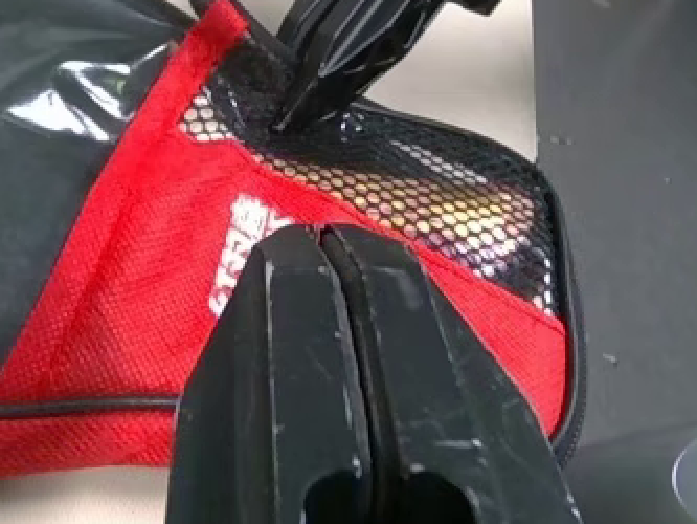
Q: How far back from the lens is the spot at [227, 3]? No need to be exact.
A: Along the camera's viewing axis, the spot at [227, 3] is 9 inches out.
Q: between the spot at [304, 416] and the spot at [212, 191] which is further from camera
A: Of the two, the spot at [304, 416] and the spot at [212, 191], the farther is the spot at [212, 191].
Q: Estimate depth: the spot at [137, 263]. No need to be exact.
A: The camera sees the spot at [137, 263] at a depth of 7 inches.
Q: How much distance separates the camera from the spot at [189, 55]? No need to be exact.
A: From where the picture was taken, the spot at [189, 55] is about 9 inches away.
Q: Report the depth value at the spot at [15, 447]. No need to be exact.
A: Measured from the camera, the spot at [15, 447] is 6 inches away.
Q: From where this photo was taken, how far away is the spot at [296, 210]? No need to be exact.
A: The camera sees the spot at [296, 210] at a depth of 8 inches.
